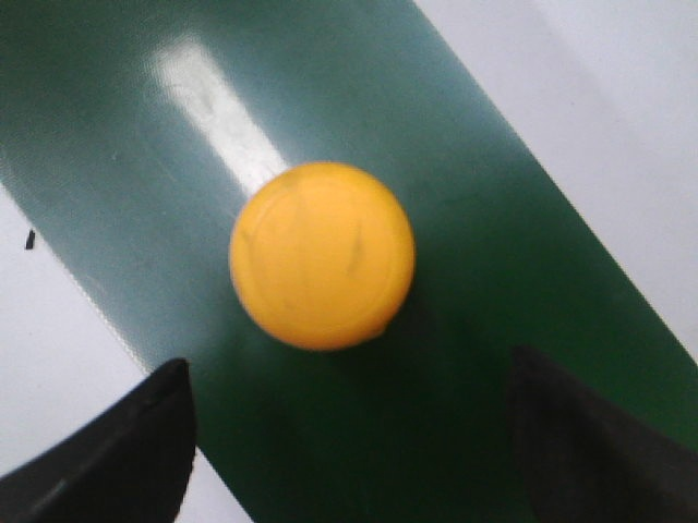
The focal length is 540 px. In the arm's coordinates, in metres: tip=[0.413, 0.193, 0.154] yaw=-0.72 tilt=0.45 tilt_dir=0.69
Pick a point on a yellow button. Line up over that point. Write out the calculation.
Yellow button: pixel (323, 242)
Where the gripper would land: (343, 362)
Gap right in the picture ≈ -0.008 m
Gap up in the picture ≈ 0.033 m
Picture right, in the arm's axes = (cos(yaw), sin(yaw)) = (cos(-0.72), sin(-0.72)) = (0.752, -0.659)
Picture up, in the arm's axes = (-sin(yaw), cos(yaw)) = (0.659, 0.752)
Move = gap right * picture right + gap up * picture up = -0.008 * (0.752, -0.659) + 0.033 * (0.659, 0.752) = (0.016, 0.030) m
Target = tip + move = (0.413, 0.193) + (0.016, 0.030) = (0.429, 0.223) m
Length of the move = sqrt(0.016^2 + 0.030^2) = 0.034 m
Lined up to begin with (within 0.02 m)? 0.034 >= 0.02, so no
